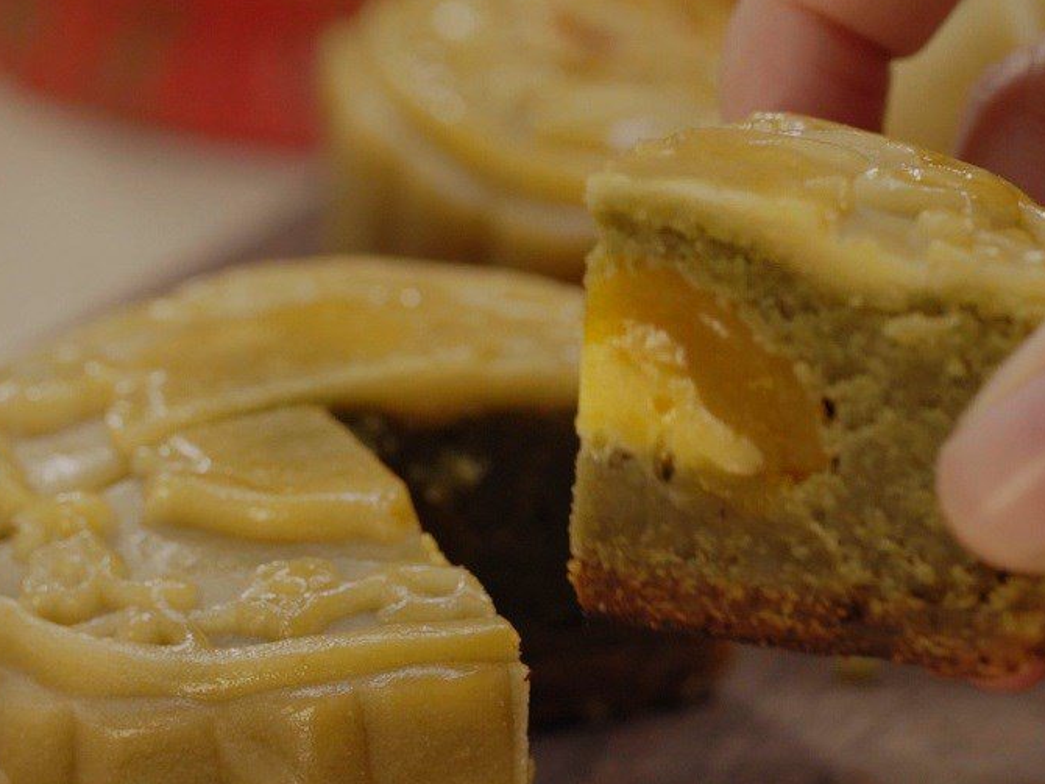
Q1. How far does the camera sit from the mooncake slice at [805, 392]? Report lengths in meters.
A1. 0.186m.

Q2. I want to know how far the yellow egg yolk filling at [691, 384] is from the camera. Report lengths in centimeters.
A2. 18.8cm.

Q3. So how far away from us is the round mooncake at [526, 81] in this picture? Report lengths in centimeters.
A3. 29.8cm.

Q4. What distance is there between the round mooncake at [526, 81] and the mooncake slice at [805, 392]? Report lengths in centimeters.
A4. 11.8cm.

